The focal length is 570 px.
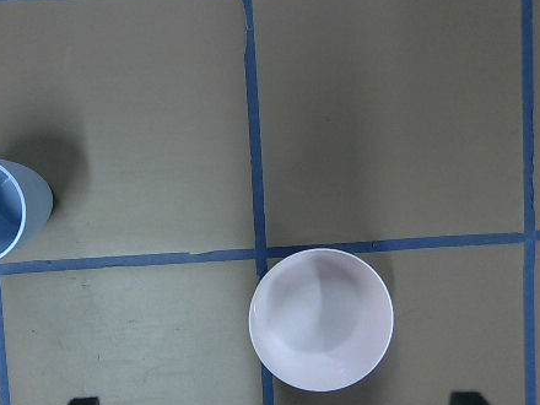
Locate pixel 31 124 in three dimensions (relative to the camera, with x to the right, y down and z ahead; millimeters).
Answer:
(-211, -69, 490)

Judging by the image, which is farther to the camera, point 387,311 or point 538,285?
point 538,285

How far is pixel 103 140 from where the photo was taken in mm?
495

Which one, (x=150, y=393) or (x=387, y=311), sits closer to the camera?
(x=387, y=311)

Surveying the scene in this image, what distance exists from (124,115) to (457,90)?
29.3 cm

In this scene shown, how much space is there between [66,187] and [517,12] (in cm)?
42.4

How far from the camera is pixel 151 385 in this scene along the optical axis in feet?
1.69

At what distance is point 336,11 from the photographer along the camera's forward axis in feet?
1.64

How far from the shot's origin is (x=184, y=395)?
20.37 inches

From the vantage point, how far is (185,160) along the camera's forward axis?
1.645ft

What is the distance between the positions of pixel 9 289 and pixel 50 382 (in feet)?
0.31

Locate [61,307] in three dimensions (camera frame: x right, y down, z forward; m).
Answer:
(-0.188, 0.095, 0.503)

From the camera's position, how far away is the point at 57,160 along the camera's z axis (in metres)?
0.49

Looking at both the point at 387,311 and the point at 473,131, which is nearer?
the point at 387,311

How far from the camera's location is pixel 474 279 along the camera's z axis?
1.735ft

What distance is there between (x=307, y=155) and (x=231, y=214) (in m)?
0.09

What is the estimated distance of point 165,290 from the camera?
1.670 ft

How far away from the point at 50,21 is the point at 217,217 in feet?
0.74

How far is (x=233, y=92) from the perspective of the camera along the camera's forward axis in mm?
500

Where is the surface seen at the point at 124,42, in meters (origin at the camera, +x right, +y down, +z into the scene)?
(-0.127, -0.140, 0.489)

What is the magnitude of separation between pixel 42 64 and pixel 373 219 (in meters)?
0.32
